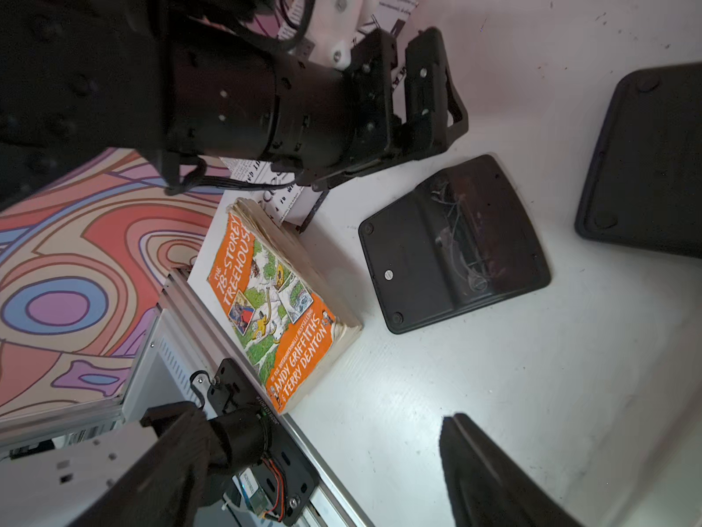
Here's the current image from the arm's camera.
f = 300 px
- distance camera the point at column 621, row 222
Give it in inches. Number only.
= 9
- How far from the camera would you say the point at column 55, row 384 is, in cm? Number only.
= 45
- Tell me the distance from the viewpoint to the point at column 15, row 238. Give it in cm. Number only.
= 33
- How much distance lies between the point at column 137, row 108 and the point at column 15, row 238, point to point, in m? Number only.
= 0.41
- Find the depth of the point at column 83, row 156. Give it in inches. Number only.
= 4
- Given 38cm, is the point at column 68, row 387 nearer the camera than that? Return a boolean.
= false
